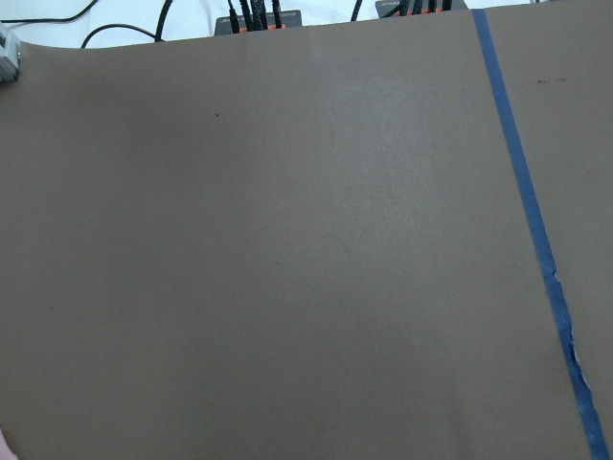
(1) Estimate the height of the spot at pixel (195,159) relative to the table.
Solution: 0 mm.
